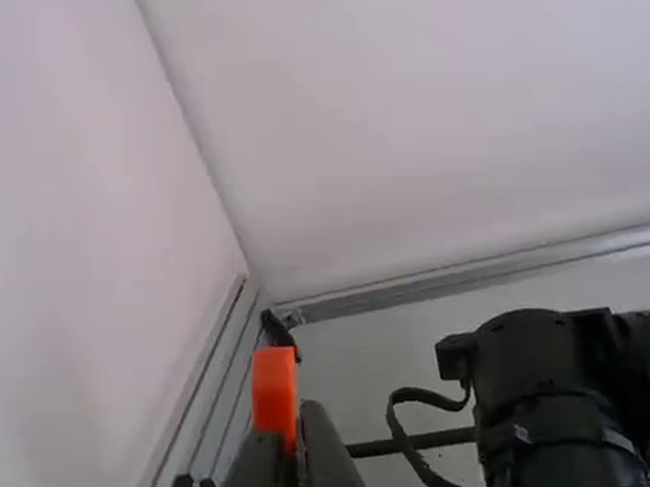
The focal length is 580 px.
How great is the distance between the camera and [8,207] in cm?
48.1

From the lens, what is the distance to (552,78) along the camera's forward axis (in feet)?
2.650

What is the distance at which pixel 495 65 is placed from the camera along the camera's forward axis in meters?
0.808

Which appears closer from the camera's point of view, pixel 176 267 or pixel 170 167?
pixel 176 267

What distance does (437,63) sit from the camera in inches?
32.04

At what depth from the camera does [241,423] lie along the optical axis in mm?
741

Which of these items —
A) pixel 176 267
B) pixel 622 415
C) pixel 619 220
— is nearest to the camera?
pixel 622 415

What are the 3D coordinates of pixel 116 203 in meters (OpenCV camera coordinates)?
(-0.240, -0.046, 0.644)

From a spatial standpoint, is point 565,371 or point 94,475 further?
point 94,475

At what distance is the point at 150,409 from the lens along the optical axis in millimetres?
619

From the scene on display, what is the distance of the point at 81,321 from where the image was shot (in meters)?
0.542

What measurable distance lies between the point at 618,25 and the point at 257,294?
25.25 inches

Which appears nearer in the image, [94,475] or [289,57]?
[94,475]

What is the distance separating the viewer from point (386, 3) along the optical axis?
0.784 meters

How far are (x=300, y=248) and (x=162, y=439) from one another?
42.7 cm

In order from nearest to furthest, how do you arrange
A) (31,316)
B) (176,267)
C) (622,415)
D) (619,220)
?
(622,415) < (31,316) < (176,267) < (619,220)

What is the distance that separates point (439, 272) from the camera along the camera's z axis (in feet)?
3.028

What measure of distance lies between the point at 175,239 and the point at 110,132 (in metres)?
0.168

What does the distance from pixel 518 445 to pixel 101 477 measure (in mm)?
426

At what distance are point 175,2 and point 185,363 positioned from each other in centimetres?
51.3

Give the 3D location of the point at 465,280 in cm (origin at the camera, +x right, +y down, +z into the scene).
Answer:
(21.9, 5.8, 91.8)

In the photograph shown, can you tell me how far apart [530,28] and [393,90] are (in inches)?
7.77

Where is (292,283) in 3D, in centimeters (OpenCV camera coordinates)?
(-5.8, 7.0, 99.7)
